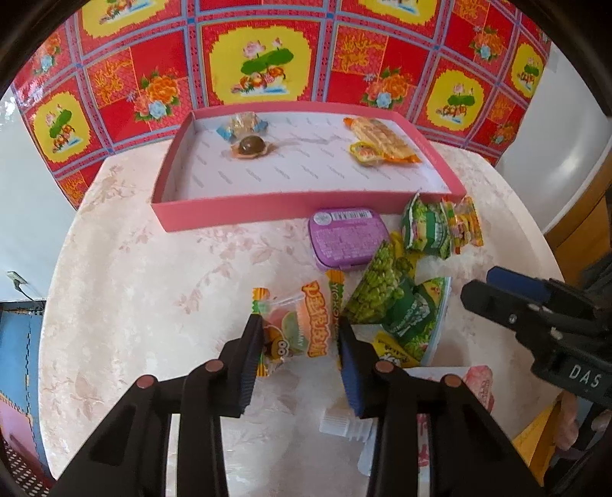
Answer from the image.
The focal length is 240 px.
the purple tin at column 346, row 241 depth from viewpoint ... 15 centimeters
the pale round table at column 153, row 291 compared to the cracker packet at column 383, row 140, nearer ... the pale round table
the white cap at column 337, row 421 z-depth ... 10 centimeters
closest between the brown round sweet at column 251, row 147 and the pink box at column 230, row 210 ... the pink box
